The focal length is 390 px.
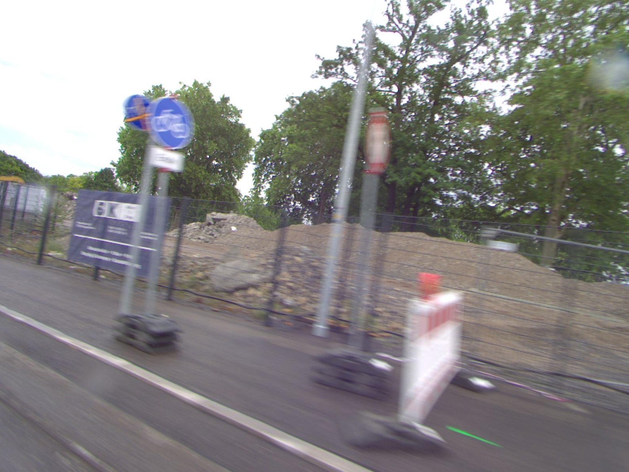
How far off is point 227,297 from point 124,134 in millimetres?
66899

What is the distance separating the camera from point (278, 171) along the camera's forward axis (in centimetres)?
4886

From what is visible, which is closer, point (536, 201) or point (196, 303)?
point (196, 303)

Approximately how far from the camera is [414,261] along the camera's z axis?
21707 mm

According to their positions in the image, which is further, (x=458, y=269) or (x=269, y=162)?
(x=269, y=162)

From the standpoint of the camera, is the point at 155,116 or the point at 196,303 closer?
the point at 155,116

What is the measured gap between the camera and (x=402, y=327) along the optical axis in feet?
25.0

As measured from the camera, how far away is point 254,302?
822 centimetres

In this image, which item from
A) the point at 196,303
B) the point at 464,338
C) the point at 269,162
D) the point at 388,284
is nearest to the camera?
the point at 464,338

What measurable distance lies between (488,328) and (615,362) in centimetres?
248

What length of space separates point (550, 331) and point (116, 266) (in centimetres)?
998

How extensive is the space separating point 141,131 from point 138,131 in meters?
0.03

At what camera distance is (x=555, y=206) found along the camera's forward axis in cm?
2529

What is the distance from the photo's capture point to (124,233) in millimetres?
8829

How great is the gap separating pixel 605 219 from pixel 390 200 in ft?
50.9

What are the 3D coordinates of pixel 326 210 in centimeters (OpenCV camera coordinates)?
(150, -306, 4884)

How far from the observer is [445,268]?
67.3 ft

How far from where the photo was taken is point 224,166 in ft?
218

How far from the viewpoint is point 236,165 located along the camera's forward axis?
218 ft

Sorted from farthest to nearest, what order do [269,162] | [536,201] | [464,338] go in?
[269,162] > [536,201] > [464,338]

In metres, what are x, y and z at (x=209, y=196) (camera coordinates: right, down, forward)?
(-17.06, -6.20, 63.63)

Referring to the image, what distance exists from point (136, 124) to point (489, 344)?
6767 mm

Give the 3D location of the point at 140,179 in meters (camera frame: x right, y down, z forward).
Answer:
(-26.70, -8.31, 59.91)
